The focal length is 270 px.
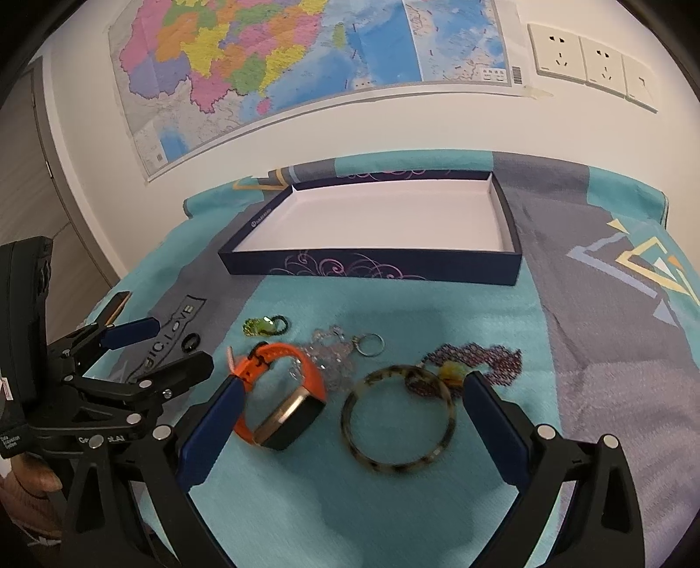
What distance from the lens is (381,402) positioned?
14.6 centimetres

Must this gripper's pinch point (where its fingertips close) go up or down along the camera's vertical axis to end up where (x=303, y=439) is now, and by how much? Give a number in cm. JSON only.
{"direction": "down", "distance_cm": 4.3}

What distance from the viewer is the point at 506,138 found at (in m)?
0.296

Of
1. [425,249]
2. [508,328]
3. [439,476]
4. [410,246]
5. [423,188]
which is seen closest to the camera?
[439,476]

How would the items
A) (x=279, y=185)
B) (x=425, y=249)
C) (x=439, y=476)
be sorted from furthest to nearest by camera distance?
1. (x=279, y=185)
2. (x=425, y=249)
3. (x=439, y=476)

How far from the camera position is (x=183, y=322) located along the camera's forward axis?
0.808ft

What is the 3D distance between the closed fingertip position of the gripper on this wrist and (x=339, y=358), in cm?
4.6

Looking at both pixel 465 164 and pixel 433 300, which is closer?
pixel 433 300

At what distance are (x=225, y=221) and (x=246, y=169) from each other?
133mm

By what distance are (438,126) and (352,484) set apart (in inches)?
17.15

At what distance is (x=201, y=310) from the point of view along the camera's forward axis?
0.832ft

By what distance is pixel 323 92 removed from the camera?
334 millimetres

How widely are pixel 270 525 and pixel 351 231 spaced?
0.907 ft

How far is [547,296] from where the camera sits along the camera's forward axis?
0.543 ft

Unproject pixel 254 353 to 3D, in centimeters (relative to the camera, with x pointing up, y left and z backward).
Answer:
(-3.3, 6.2, -16.2)

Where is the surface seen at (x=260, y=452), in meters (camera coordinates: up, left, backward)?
(-0.090, 0.054, -0.135)

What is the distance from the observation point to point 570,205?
9.66 inches

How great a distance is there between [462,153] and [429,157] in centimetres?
5.2

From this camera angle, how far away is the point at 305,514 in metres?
0.104

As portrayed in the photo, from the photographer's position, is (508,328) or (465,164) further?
(465,164)

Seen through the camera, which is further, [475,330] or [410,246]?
[410,246]

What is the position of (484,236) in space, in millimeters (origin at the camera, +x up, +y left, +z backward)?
(65, -130, -235)

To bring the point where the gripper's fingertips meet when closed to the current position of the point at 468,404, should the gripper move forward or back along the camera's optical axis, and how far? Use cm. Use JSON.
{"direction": "back", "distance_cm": 3.0}

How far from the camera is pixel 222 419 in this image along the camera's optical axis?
0.275ft

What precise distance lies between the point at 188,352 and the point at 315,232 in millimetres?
192

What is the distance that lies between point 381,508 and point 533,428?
8.3cm

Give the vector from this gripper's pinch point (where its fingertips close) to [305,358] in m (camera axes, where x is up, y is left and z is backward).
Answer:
(0.005, 0.027, -0.017)
